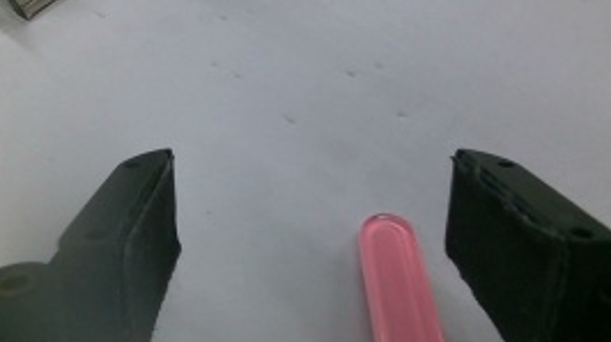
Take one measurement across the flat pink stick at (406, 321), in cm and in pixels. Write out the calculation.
Real size ≈ 1.5 cm
Endpoints: (374, 330), (436, 314)
Size in the image = sqrt((436 - 374)^2 + (330 - 314)^2) = 64 px
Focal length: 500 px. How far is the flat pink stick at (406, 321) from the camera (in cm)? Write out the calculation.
Distance from the camera = focal length * real size / size in the image = 500 * 1.5 / 64 = 11.7 cm
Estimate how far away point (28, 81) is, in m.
0.17
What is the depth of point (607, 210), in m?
0.14
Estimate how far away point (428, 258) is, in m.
0.13
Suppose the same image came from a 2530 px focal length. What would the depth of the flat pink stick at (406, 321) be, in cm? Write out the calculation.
Distance from the camera = focal length * real size / size in the image = 2530 * 1.5 / 64 = 59.3 cm
